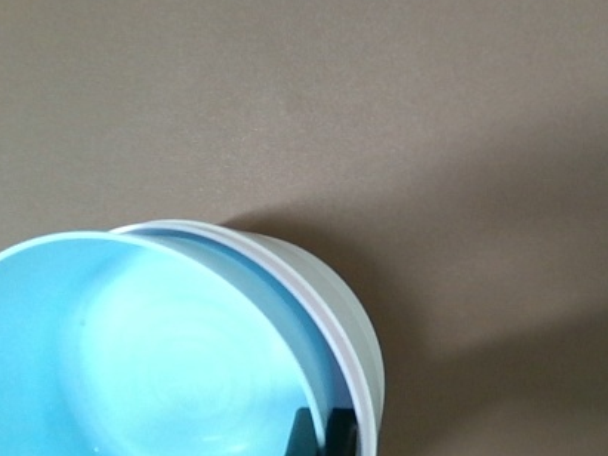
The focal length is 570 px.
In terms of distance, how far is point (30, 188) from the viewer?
0.245 meters

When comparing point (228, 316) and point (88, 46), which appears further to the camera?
point (88, 46)

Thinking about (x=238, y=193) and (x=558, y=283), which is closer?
(x=558, y=283)

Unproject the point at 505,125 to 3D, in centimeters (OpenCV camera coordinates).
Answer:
(7.0, -3.6, 19.2)

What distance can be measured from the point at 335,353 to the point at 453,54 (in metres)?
0.111

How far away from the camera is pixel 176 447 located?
198 millimetres

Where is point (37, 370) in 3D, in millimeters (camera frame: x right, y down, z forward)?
(-83, 45, 188)

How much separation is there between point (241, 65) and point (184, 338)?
10.0 cm

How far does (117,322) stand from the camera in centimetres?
19.5

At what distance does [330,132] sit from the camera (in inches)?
8.23

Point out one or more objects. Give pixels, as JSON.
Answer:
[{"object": "pale white-looking bowl", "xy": [342, 314]}]

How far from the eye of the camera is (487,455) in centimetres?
20.8

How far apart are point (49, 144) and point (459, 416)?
19.3cm

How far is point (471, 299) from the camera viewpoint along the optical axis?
202mm

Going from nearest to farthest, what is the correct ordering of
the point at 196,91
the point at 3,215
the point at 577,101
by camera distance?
the point at 577,101
the point at 196,91
the point at 3,215

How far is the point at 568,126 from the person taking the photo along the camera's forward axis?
186mm

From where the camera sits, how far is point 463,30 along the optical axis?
0.192 metres

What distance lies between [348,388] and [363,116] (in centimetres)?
9.8
